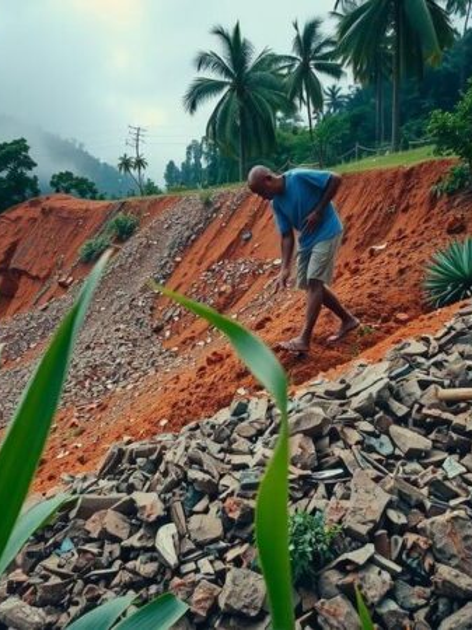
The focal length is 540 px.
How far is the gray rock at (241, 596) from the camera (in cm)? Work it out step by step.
Edge pixels: (241, 568), (242, 617)
Real span ≈ 18.7 cm
Span in the image = √((242 - 241)² + (617 - 568)²) = 49 px
Depth = focal length × real span / span in the image = 540 × 18.7 / 49 = 206.1 cm
